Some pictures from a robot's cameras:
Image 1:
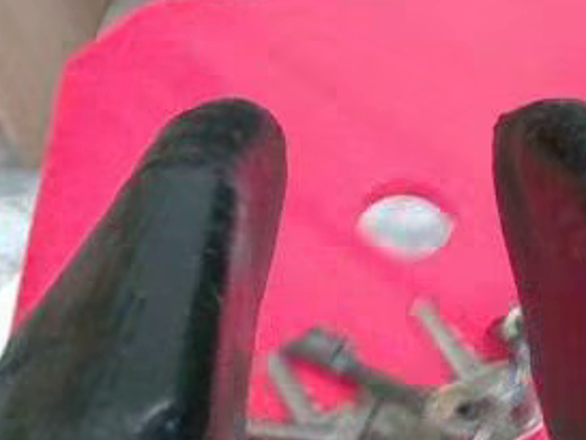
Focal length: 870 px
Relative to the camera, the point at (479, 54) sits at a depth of 34.0 centimeters.
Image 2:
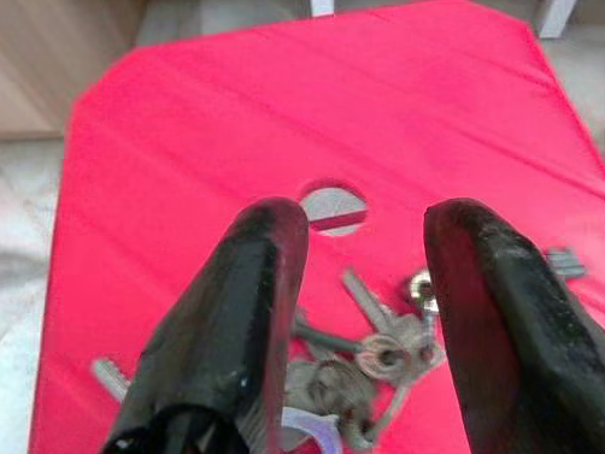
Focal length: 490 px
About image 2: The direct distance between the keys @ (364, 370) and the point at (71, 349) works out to 12.2 centimeters.
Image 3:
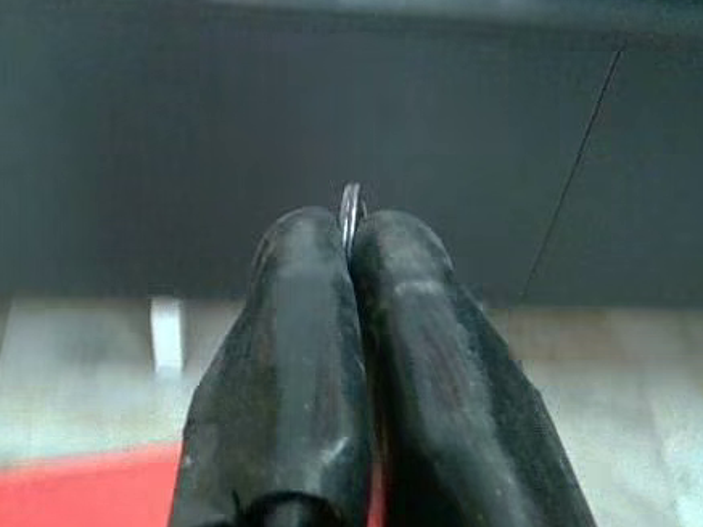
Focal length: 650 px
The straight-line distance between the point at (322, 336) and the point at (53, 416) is 88.5 centimeters.
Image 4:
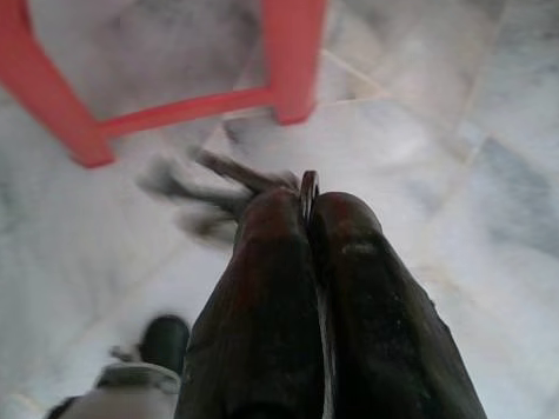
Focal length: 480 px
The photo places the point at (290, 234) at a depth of 7.5 centimeters.
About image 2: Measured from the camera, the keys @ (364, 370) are 17.8 centimeters away.
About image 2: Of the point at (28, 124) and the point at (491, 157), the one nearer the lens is the point at (491, 157).
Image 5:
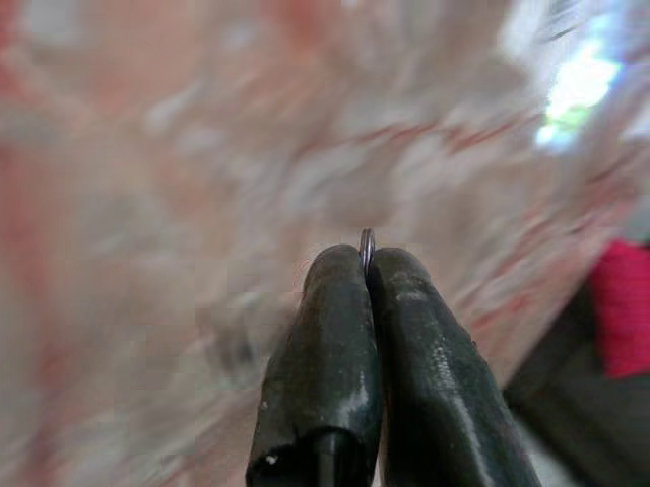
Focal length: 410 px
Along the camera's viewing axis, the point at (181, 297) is 22.4 centimeters out.
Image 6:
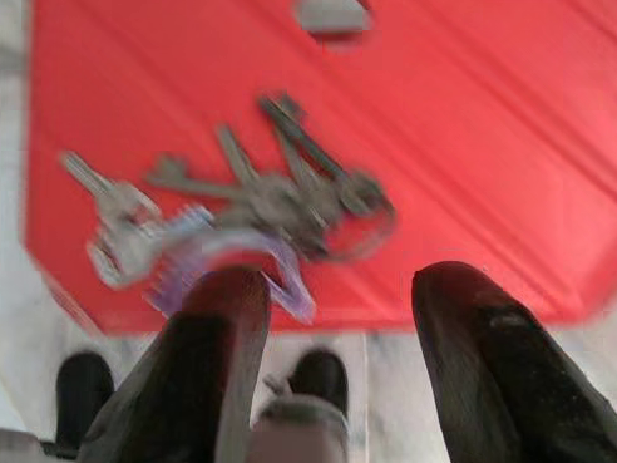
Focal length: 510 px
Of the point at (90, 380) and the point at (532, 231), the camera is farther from the point at (90, 380).
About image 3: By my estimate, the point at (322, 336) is 6.1 centimeters from the camera.
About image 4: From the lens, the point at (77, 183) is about 63.7 centimeters away.
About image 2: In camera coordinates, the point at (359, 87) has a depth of 25.8 centimeters.
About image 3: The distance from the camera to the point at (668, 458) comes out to 93.3 centimeters.
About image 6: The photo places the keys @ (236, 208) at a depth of 19.9 centimeters.
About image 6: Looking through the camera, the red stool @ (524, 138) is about 20.2 centimeters away.
